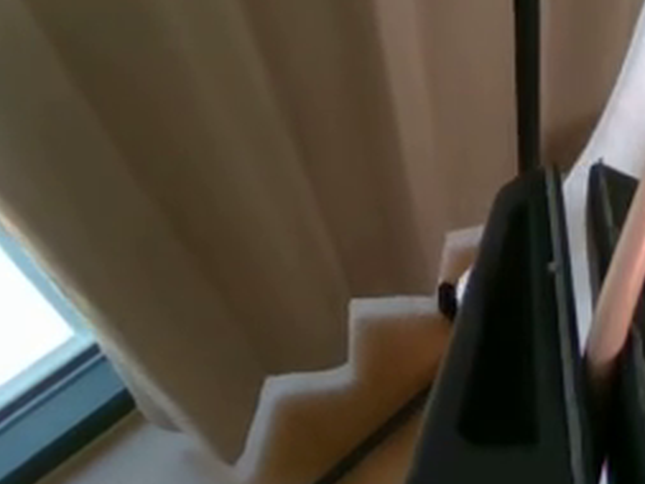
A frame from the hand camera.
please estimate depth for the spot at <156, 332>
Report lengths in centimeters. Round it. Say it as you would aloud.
ninety-eight centimetres

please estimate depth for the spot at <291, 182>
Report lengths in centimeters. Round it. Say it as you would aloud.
one hundred four centimetres

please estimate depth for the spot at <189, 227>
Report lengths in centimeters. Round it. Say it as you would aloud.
ninety-seven centimetres

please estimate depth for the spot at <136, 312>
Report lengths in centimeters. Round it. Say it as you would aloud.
ninety-four centimetres

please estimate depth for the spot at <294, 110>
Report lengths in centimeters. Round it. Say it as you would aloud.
ninety-eight centimetres

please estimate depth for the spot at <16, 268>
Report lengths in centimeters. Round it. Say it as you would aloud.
one hundred twenty-two centimetres

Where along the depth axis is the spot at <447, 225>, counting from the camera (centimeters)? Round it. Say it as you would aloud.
one hundred twenty-one centimetres

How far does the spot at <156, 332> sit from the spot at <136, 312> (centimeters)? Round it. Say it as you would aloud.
five centimetres

